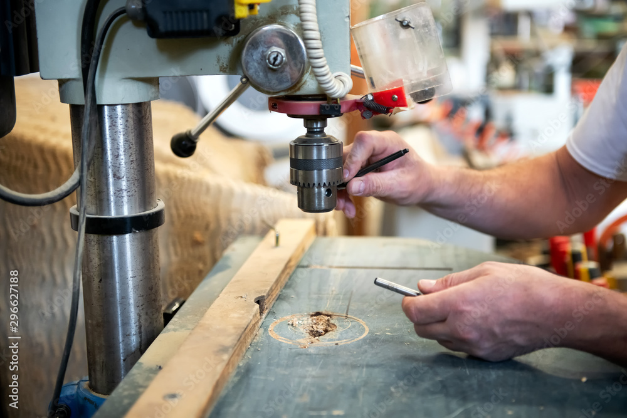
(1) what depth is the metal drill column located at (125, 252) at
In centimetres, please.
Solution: 102.1 centimetres
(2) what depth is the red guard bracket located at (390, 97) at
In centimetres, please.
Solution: 100.3 centimetres
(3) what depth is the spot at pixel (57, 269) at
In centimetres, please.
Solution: 147.1 centimetres
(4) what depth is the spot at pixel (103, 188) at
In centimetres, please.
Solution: 100.5 centimetres
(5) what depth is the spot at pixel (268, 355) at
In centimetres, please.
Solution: 101.7 centimetres
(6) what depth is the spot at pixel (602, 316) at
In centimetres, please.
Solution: 98.8 centimetres
